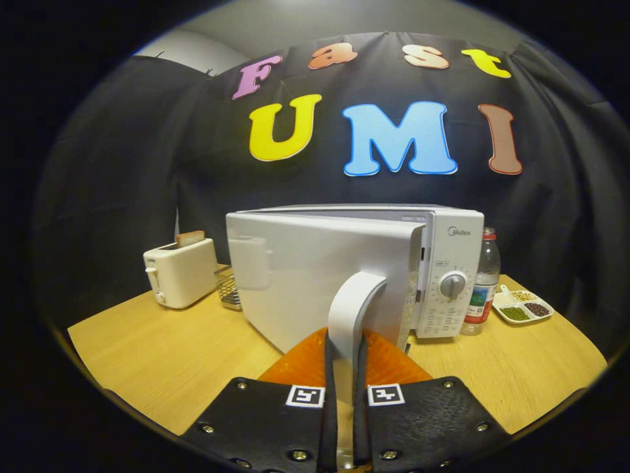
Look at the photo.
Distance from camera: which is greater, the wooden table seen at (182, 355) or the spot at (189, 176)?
The spot at (189, 176)
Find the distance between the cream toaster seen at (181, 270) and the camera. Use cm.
46.0cm
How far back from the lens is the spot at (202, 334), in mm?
353mm
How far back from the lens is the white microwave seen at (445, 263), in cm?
24.4cm
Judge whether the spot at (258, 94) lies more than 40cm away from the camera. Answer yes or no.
Yes
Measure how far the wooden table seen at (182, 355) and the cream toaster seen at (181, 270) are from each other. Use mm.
248mm
